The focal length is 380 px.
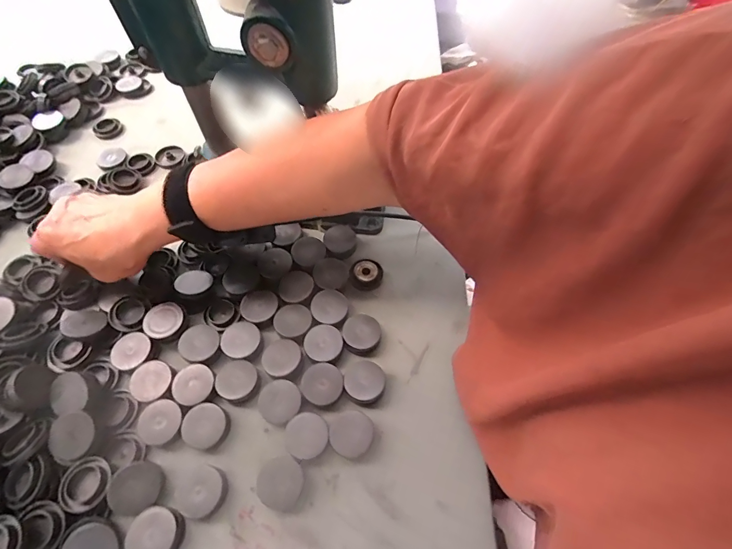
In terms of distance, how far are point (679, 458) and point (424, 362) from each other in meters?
0.185

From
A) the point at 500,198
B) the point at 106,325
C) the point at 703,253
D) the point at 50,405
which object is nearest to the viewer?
the point at 703,253

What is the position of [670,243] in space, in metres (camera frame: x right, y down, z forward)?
(0.118, -0.012, 0.148)

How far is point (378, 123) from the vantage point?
0.751 ft

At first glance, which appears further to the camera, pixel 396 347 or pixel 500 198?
pixel 396 347

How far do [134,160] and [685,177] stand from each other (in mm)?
496

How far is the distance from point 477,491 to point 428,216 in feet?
0.665

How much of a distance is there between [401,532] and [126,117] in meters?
0.551

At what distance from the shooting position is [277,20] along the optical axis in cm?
25.8

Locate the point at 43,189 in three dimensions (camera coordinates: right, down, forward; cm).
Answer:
(-34.1, -9.0, 40.5)

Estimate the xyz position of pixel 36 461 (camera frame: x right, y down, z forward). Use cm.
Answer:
(-23.3, 13.2, 26.9)

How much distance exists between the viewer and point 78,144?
45.9 cm

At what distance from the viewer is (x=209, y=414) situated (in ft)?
0.968

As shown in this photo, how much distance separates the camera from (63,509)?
0.260m

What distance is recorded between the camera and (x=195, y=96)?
0.339 meters

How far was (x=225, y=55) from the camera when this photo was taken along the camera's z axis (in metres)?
0.308

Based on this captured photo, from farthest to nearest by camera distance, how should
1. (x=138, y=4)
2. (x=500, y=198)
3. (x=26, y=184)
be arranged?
(x=26, y=184) → (x=138, y=4) → (x=500, y=198)

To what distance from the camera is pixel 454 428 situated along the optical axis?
30.0 cm

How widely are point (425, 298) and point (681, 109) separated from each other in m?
0.250

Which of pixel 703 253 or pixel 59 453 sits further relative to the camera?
pixel 59 453

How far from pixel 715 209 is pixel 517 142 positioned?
0.254 ft

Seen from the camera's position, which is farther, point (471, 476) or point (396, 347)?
point (396, 347)

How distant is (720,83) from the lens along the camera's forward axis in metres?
0.121
